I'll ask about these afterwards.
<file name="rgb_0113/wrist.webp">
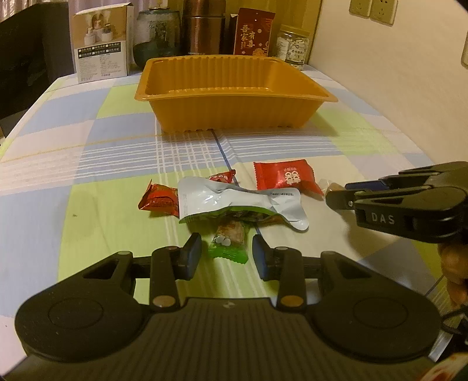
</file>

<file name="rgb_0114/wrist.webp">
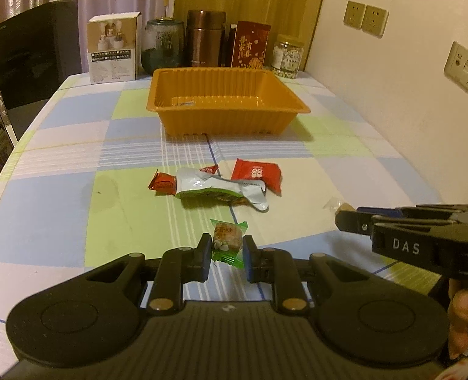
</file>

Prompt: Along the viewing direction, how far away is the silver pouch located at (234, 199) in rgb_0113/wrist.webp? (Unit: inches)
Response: 6.9

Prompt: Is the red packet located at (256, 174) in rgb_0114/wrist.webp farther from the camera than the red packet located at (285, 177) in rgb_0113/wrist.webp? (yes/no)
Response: yes

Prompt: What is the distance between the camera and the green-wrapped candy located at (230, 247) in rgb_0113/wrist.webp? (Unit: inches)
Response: 6.5

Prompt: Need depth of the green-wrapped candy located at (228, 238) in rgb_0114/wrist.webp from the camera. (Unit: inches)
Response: 6.1

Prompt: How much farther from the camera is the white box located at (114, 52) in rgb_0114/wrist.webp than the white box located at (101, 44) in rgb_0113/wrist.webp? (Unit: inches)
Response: 3.4

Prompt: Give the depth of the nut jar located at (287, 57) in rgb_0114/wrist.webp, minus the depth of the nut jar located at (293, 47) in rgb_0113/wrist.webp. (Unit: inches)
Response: 3.5

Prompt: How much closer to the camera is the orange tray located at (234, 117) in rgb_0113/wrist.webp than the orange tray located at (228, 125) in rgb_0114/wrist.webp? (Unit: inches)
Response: 3.7

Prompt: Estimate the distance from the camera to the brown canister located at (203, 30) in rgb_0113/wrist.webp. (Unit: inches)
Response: 17.2

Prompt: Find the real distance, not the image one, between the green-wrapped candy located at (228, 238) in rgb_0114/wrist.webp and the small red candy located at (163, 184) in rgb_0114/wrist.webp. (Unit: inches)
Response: 5.7

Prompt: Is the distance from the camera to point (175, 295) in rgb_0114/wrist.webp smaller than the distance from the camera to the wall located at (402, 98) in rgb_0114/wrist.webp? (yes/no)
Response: yes

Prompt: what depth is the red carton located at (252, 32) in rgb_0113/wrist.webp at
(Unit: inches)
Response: 18.8

